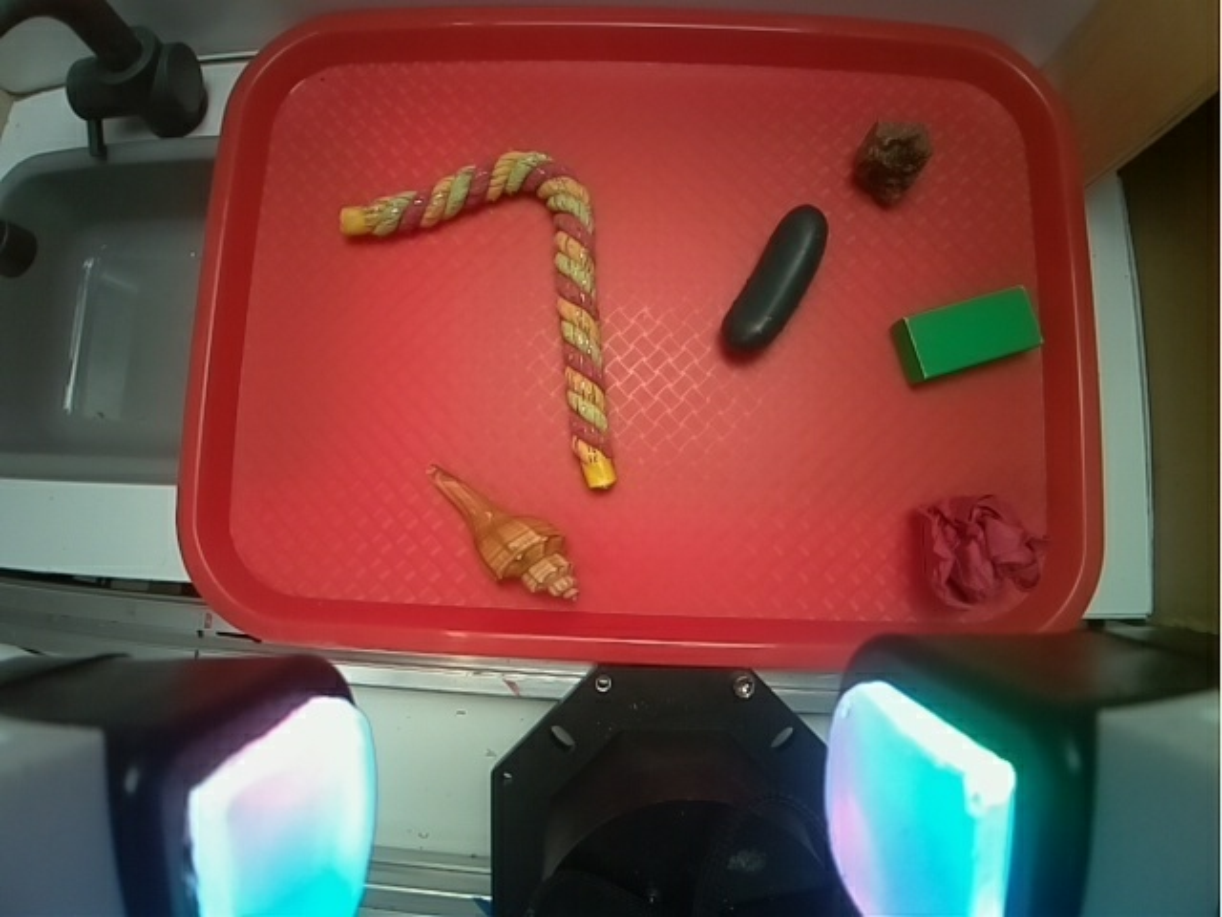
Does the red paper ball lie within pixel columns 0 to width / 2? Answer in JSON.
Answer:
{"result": "no"}
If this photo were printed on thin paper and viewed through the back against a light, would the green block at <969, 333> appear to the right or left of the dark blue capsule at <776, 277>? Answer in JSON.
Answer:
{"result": "left"}
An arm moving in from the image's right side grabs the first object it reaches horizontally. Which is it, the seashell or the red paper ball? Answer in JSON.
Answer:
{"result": "the red paper ball"}
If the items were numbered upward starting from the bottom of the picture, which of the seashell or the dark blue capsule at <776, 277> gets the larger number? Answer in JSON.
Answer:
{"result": "the dark blue capsule"}
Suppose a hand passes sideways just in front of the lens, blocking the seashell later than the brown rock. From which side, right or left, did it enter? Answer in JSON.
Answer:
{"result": "right"}
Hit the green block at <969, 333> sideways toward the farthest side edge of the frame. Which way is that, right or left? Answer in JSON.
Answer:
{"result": "left"}
